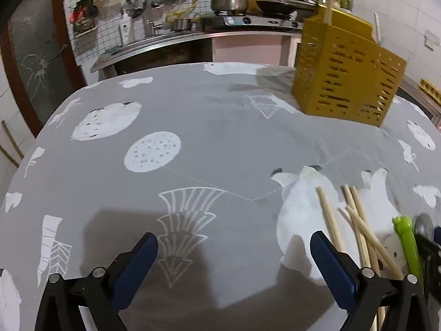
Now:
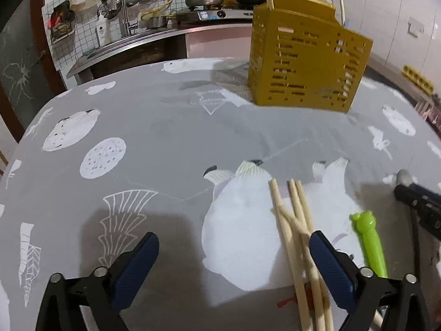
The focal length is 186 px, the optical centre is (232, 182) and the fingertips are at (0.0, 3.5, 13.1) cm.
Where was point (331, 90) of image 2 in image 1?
[368, 105]
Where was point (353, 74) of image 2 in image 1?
[387, 91]
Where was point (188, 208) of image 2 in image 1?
[259, 208]
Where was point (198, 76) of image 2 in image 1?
[244, 80]
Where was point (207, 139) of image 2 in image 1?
[267, 142]
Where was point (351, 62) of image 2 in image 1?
[387, 79]
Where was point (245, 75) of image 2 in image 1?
[288, 83]
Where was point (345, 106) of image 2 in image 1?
[378, 120]
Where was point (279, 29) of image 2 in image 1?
[333, 45]
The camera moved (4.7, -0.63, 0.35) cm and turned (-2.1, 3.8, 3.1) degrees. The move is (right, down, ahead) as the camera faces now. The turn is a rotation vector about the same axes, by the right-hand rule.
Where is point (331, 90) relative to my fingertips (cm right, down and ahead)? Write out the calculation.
Same point in image 1: (368, 105)
Lens distortion: too large to triangulate
Depth ≈ 20.7 cm
Right of the camera ≈ 13.6 cm
Down from the camera ≈ -12.6 cm
From the fingertips = (right, down, depth) - fingertips = (13.6, -12.6, 20.7) - (0.0, 3.5, 13.1) = (13.6, -16.1, 7.6) cm
Between the fingers? no
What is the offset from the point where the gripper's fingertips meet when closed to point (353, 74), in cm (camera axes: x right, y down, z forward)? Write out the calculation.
Same point in image 1: (387, 91)
Lens distortion: too large to triangulate
Depth ≈ 18.2 cm
Right of the camera ≈ 16.5 cm
Down from the camera ≈ -14.7 cm
From the fingertips = (right, down, depth) - fingertips = (16.5, -14.7, 18.2) - (0.0, 3.5, 13.1) = (16.5, -18.2, 5.1) cm
Between the fingers? no
